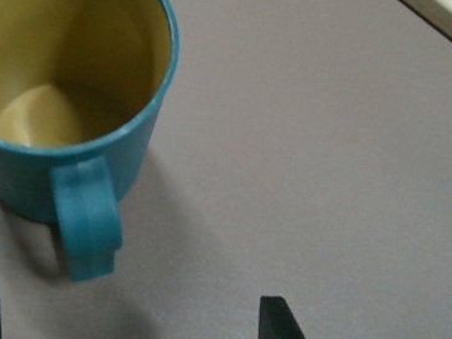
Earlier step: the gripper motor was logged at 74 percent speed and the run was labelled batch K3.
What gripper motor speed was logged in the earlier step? 74 percent
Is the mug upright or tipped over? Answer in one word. Upright
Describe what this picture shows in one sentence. A mug that is blue outside and yellow inside stands on a plain grey surface, with a dark gripper tip showing at the bottom edge.
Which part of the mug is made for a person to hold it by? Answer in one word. Handle
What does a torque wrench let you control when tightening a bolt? The amount of turning force
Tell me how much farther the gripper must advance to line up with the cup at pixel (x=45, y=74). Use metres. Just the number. 0.085
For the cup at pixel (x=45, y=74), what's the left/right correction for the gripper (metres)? 0.047 to the left
